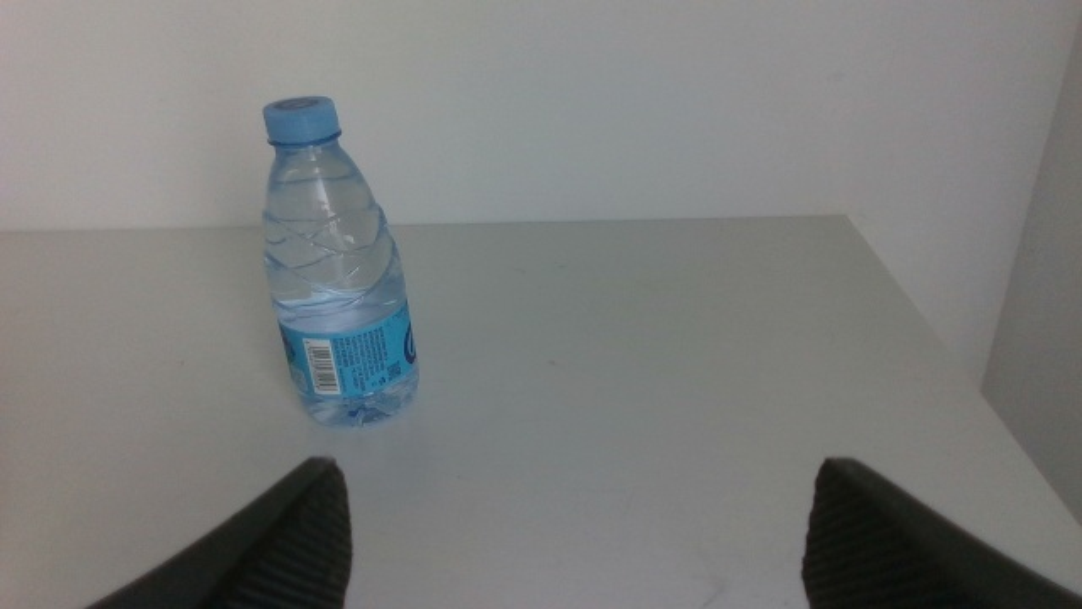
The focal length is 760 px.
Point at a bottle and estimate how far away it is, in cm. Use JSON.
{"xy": [335, 279], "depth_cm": 36.6}
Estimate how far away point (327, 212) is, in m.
0.35
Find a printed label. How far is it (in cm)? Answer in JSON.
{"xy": [347, 364], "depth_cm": 38.5}
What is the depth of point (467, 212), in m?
0.63
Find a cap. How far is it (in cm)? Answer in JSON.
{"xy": [298, 117], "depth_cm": 33.3}
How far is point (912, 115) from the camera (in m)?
0.58
